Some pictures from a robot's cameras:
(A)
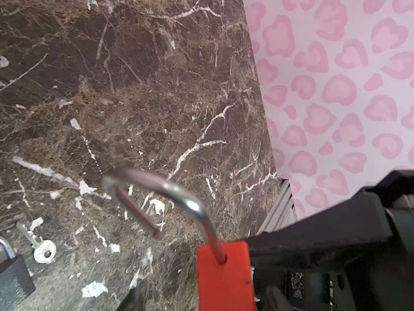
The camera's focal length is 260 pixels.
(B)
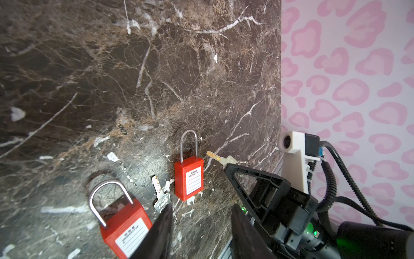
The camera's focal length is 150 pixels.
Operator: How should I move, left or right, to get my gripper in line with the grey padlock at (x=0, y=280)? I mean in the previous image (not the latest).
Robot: Confirmed: left.
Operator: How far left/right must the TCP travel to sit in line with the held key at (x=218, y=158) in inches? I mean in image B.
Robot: Probably 1.1 in to the right.
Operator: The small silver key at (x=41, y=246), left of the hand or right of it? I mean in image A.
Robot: It's left for the small silver key at (x=41, y=246).
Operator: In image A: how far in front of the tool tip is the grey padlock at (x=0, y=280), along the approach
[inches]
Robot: 2.5 in along the approach axis.
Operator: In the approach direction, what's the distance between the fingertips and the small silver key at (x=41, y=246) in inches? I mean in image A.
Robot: 3.8 in ahead.
